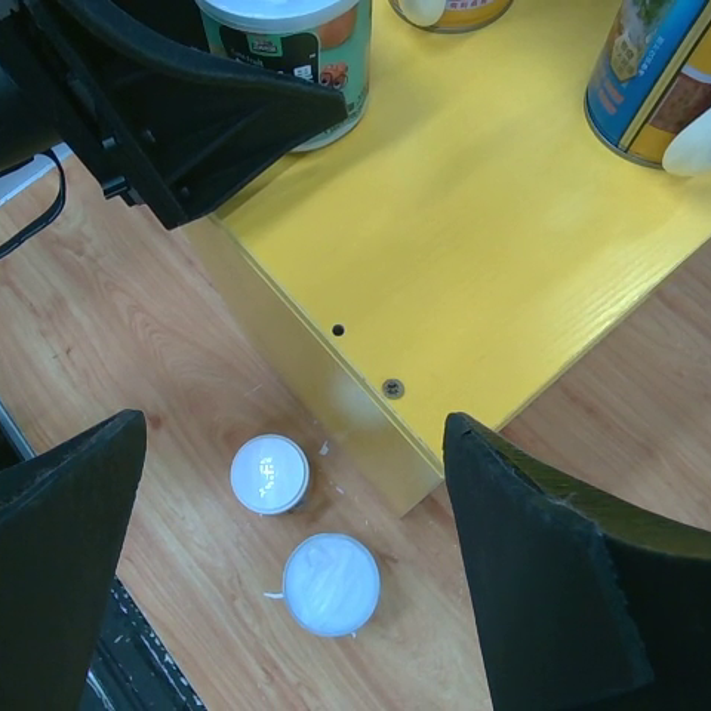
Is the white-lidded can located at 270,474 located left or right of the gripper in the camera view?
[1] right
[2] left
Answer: [2]
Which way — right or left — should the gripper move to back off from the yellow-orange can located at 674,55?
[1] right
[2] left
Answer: [2]
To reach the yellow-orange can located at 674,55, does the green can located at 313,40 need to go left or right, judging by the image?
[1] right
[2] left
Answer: [1]
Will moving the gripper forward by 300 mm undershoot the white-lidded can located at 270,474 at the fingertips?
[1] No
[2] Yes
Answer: [1]
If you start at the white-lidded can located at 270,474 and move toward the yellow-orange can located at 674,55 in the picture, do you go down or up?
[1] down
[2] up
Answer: [2]
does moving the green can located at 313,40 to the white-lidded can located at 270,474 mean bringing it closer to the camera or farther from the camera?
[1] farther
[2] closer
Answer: [1]
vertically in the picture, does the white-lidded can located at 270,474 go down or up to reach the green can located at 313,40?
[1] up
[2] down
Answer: [1]
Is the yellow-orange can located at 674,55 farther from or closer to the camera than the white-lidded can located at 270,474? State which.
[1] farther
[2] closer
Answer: [2]
